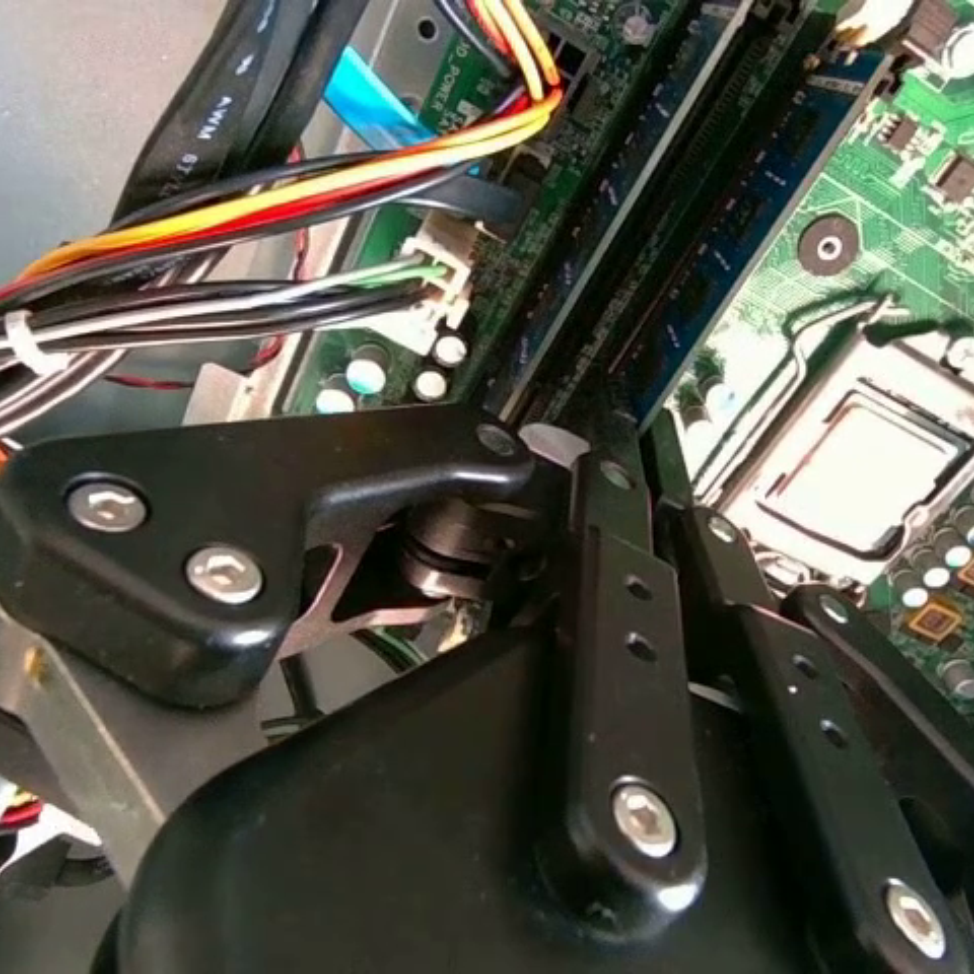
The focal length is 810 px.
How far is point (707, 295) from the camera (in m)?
0.14
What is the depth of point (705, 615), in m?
0.11
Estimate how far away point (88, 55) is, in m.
0.15
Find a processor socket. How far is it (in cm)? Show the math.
Location: (887, 435)
Endpoints: (777, 551), (945, 369)
Span in pixels = √((945 − 777)² + (551 − 369)²) = 248 px
Actual span ≈ 5.5 cm
Depth = focal length × actual span ÷ span in pixels = 810 × 5.5 ÷ 248 = 18.0 cm
